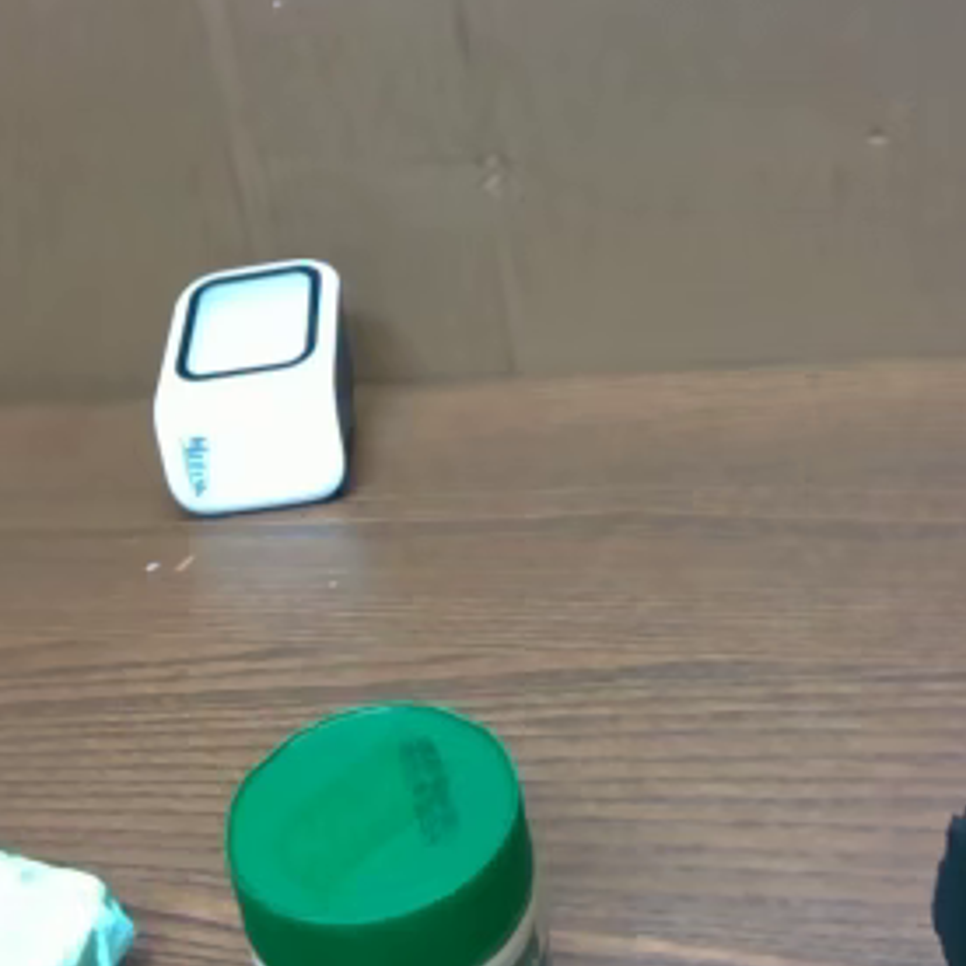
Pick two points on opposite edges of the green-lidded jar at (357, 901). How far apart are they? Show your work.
True size ≈ 6.1 cm
Edges: (243, 918), (534, 877)
Size in pixels = √((534 − 243)² + (918 − 877)²) = 294 px
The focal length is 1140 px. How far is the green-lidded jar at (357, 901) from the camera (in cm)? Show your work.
Distance from the camera = focal length × true size ÷ size in pixels = 1140 × 6.1 ÷ 294 = 23.7 cm
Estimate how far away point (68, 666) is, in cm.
46.5
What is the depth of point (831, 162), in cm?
55.0
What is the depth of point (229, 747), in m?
0.401
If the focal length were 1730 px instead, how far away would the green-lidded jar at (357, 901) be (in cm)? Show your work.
Distance from the camera = focal length × true size ÷ size in pixels = 1730 × 6.1 ÷ 294 = 35.9 cm
